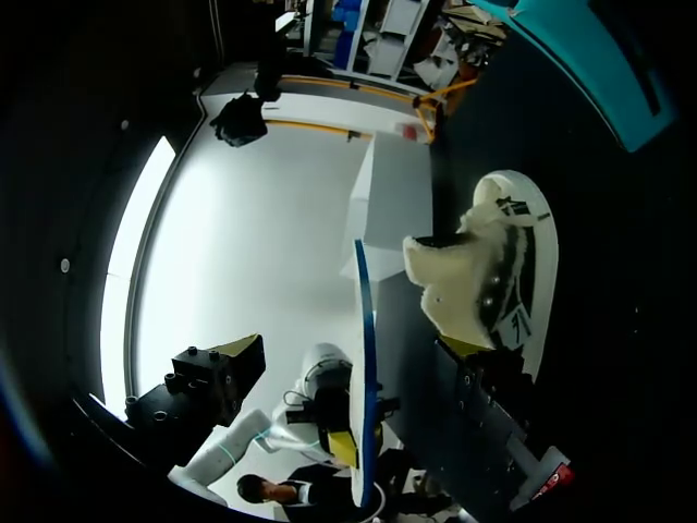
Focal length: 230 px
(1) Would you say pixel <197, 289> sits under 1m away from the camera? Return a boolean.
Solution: False
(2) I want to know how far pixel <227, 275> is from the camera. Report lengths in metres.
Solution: Approx. 1.49m
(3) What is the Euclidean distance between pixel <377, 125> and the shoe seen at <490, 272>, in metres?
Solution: Approx. 2.29m
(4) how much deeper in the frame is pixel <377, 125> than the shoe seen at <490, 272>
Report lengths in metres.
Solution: Approx. 1.86m
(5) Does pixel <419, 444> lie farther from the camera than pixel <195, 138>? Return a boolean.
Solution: False
